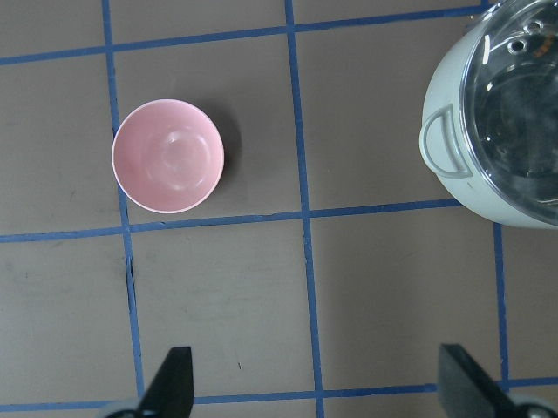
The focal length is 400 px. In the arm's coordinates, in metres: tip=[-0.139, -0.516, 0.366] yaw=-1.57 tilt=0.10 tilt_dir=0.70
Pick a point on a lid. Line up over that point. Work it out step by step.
Lid: pixel (510, 82)
Where the gripper would land: (310, 246)
Gap right in the image ≈ 0.231 m
Gap up in the image ≈ 0.193 m
Image right, in the arm's axes = (cos(yaw), sin(yaw)) = (cos(-1.57), sin(-1.57)) = (0.001, -1.000)
Image up, in the arm's axes = (-sin(yaw), cos(yaw)) = (1.000, 0.001)
Move = gap right × image right + gap up × image up = 0.231 × (0.001, -1.000) + 0.193 × (1.000, 0.001) = (0.193, -0.231) m
Goal = tip + move = (-0.139, -0.516) + (0.193, -0.231) = (0.054, -0.747) m
Distance to move = √(0.193² + (-0.231)²) = 0.301 m
Lined up already (within 0.02 m)? 0.301 ≥ 0.02, so no
